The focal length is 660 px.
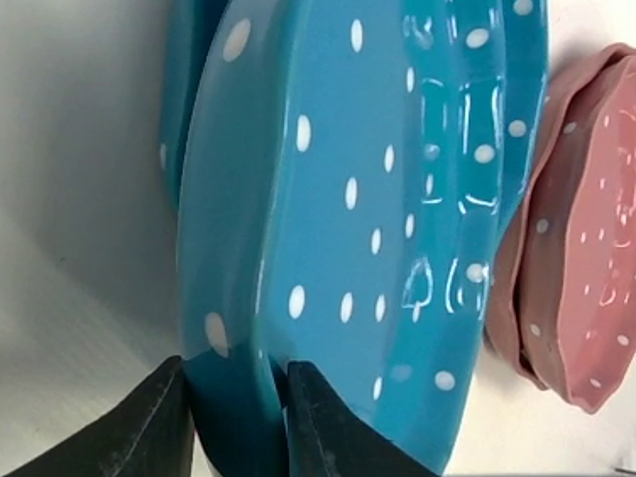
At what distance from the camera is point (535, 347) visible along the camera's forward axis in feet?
1.092

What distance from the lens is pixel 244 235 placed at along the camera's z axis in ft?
0.391

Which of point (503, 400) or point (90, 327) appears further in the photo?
point (503, 400)

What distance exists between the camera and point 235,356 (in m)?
0.121

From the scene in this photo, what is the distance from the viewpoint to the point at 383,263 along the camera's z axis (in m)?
0.231

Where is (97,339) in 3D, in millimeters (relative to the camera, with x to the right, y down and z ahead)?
(-62, 28, 180)

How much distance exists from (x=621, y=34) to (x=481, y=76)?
8.41 inches

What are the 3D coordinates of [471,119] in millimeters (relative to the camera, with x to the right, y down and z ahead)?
(57, -44, 259)

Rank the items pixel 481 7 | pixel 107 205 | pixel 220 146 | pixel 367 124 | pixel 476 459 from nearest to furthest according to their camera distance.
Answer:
pixel 220 146, pixel 107 205, pixel 367 124, pixel 481 7, pixel 476 459

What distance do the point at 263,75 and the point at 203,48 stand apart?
54mm

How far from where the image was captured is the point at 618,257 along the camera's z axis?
426 millimetres

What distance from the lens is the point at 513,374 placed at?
41.0 centimetres

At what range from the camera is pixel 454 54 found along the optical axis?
248 mm

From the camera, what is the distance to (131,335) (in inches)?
7.44

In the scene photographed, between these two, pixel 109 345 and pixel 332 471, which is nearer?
pixel 332 471

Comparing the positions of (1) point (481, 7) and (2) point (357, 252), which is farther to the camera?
(1) point (481, 7)

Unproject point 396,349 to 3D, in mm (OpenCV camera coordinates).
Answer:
(29, 42, 249)

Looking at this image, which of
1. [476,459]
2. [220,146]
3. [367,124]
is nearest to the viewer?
[220,146]

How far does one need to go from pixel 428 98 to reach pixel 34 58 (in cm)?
14.0

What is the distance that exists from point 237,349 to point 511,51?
7.32 inches

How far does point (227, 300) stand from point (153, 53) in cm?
8.8

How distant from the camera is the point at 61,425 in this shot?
176mm

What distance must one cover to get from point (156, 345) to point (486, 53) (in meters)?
0.158
